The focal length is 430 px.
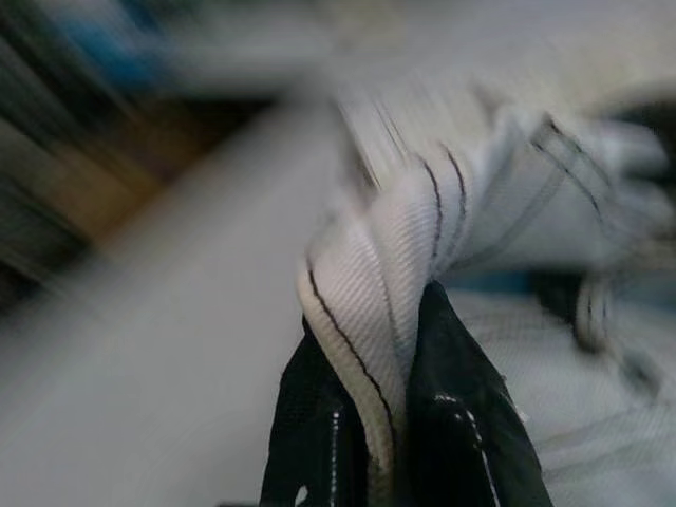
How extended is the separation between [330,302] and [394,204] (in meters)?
0.020

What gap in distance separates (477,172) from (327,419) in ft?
0.184

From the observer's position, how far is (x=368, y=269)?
6.4 cm

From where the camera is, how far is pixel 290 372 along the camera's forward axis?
65 mm

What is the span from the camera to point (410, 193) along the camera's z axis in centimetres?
7.2

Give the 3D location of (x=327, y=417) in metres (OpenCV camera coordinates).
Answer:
(-0.002, 0.021, 0.056)

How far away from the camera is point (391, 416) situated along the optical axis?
6.1 centimetres

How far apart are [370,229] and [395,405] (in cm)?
2.7

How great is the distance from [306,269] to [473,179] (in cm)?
4.0

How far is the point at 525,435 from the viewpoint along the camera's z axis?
0.059 metres

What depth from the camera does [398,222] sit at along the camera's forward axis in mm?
69

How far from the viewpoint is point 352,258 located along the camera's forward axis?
65 mm

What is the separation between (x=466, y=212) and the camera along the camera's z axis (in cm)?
8.3

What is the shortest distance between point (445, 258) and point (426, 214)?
11 mm

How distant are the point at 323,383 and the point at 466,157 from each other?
5.2 cm

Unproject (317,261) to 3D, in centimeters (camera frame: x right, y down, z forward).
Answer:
(-0.4, 0.1, 6.8)

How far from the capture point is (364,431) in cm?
5.9

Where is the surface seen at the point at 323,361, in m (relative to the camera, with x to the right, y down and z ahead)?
(-0.002, 0.015, 0.061)
